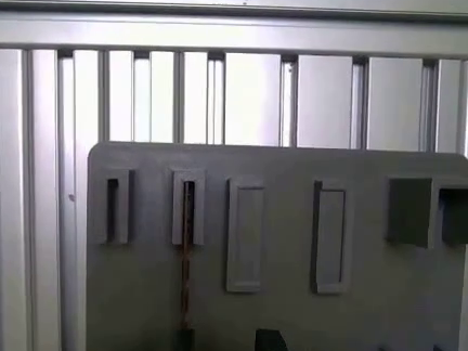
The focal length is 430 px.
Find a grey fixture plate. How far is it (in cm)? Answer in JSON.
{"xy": [397, 300], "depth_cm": 23.3}
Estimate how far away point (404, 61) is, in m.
0.23
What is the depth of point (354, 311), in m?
0.23
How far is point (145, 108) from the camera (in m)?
0.23
